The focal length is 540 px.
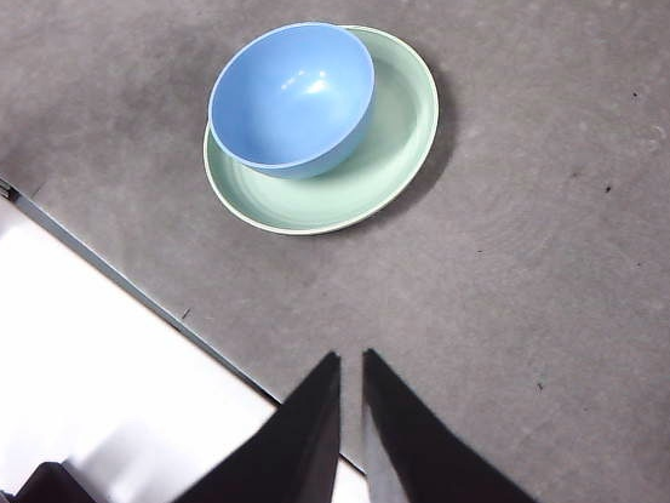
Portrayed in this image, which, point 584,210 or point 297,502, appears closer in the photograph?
point 297,502

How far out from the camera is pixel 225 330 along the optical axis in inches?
16.67

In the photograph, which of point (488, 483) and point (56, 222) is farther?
point (56, 222)

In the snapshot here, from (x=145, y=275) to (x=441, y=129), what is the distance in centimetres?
27.3

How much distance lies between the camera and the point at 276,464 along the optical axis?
0.078m

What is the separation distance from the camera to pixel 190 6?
0.577m

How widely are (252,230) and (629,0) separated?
1.178 feet

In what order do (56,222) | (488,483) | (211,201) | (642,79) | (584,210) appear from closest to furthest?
(488,483) < (584,210) < (642,79) < (211,201) < (56,222)

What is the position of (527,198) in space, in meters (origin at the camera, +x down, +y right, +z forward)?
(-0.039, 0.140, 0.394)

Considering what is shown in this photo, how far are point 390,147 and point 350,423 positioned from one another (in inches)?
8.44

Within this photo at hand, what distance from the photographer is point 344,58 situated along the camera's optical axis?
438 millimetres

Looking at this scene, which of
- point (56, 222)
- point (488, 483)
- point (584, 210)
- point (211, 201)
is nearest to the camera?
point (488, 483)

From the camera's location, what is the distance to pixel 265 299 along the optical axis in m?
0.424

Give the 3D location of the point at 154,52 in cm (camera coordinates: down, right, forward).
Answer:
(-20.5, -18.5, 56.4)

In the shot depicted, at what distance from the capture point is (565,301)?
0.362 m

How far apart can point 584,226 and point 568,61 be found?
14.4 centimetres

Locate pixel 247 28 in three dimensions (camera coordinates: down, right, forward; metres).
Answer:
(-0.222, -0.087, 0.543)

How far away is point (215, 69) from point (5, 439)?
36.6cm

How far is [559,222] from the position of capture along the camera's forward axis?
1.253 ft

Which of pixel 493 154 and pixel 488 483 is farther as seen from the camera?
pixel 493 154

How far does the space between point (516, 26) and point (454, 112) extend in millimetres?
96

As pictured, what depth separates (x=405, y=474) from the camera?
7.6 cm

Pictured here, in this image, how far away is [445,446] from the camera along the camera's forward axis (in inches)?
3.21
